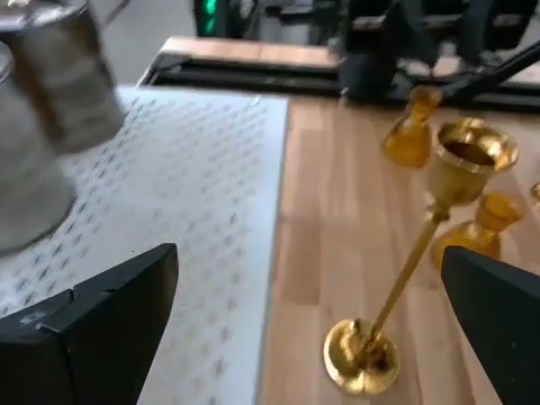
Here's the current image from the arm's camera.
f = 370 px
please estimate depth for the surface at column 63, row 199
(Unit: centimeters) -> About 22.9 centimeters
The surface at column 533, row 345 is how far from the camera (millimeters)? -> About 72 millimeters
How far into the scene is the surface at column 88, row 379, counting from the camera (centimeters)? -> About 6.7 centimeters
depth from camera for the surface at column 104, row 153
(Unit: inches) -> About 10.9 inches
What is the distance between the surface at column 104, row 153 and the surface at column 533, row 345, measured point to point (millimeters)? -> About 279 millimeters
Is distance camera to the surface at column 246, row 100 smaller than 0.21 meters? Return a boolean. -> False
